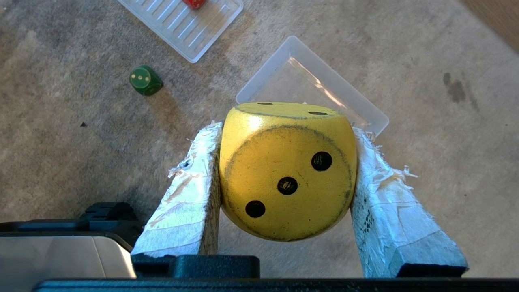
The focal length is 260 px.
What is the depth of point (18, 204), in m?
0.604
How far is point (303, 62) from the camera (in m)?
0.575
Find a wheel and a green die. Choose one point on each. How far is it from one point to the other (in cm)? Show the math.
Wheel: pixel (108, 211), depth ≈ 49.9 cm
Green die: pixel (144, 80), depth ≈ 55.0 cm
Offset in the image plane ≈ 27.0 cm
Depth offset = 55.0 − 49.9 = 5.1 cm
Total distance = √(offset in the image plane² + depth offset²) = √(27.0² + 5.1²) = 27.5 cm
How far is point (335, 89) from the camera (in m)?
0.571
